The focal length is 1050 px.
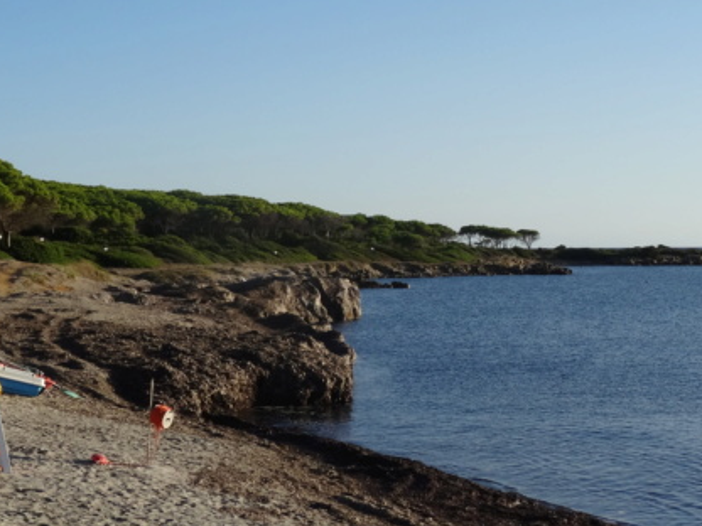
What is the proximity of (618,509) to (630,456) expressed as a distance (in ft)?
17.8

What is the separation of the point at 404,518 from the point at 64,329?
796 inches

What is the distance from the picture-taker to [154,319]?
39.0 m

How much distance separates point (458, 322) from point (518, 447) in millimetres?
41020

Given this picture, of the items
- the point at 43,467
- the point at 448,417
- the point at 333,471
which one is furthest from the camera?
the point at 448,417

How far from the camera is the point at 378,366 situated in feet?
138

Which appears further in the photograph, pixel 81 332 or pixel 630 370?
pixel 630 370

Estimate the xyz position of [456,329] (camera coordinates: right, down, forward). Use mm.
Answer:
(5975, 3792, 60954)

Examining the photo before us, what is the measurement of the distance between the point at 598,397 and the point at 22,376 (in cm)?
1977

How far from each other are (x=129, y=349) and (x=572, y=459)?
12.9 m

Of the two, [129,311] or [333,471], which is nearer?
[333,471]

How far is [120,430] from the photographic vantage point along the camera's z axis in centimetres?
2016

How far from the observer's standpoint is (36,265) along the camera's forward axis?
212 feet

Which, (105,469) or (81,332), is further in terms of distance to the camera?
(81,332)

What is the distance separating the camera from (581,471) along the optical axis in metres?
23.0

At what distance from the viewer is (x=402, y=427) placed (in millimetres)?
27856

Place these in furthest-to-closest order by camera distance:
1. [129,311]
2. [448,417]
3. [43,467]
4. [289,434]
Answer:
[129,311] → [448,417] → [289,434] → [43,467]

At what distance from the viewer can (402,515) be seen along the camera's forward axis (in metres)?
16.5

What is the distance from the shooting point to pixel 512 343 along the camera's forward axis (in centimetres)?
5307

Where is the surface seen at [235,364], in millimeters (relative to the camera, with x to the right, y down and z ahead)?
(-3247, 2862, 29511)

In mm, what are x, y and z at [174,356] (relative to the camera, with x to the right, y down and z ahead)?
(-4939, 2625, 29349)

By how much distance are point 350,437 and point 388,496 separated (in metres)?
7.31

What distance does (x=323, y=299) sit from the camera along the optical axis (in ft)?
214
